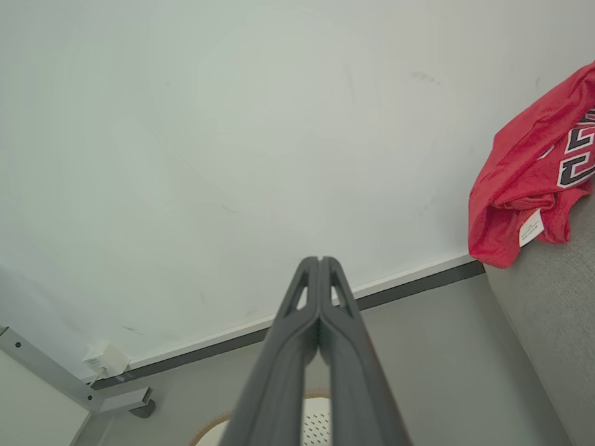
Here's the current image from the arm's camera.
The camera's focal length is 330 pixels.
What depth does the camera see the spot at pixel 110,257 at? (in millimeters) 794 mm.
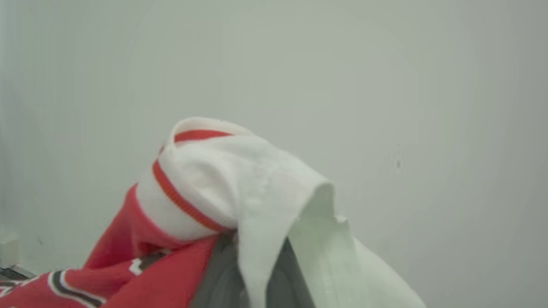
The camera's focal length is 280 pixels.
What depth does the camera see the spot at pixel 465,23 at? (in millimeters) 462 mm.
